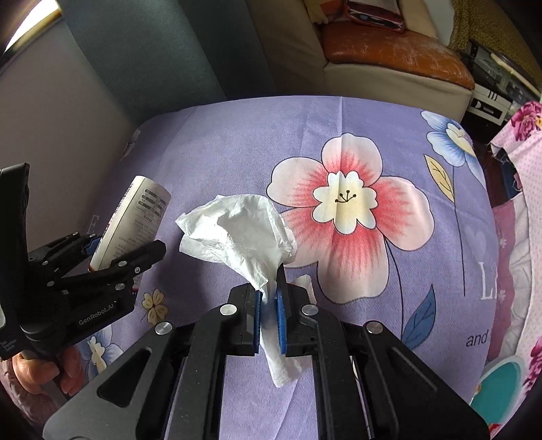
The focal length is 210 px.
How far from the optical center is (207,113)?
0.990 feet

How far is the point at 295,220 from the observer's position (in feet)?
0.611

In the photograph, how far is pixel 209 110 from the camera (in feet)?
1.001

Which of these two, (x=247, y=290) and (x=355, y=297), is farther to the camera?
(x=355, y=297)

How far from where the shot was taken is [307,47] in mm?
537

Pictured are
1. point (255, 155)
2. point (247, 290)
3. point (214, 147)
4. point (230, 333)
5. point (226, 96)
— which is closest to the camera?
point (230, 333)

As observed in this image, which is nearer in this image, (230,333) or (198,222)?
(230,333)

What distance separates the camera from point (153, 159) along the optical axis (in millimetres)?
290

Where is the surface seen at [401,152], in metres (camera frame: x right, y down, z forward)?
(0.146, -0.072, 0.186)

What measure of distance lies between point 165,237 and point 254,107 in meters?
0.215

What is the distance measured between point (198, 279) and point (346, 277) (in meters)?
0.133

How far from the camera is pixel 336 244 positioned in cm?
16.7

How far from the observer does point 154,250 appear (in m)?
0.154

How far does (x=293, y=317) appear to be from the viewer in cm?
7.4

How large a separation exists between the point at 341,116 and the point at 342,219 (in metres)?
0.141

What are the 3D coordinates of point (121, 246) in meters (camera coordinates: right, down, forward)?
(-0.116, 0.023, 0.135)

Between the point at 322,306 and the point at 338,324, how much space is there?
91mm

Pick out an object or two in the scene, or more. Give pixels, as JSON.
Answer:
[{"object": "crumpled white tissue", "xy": [236, 230]}]
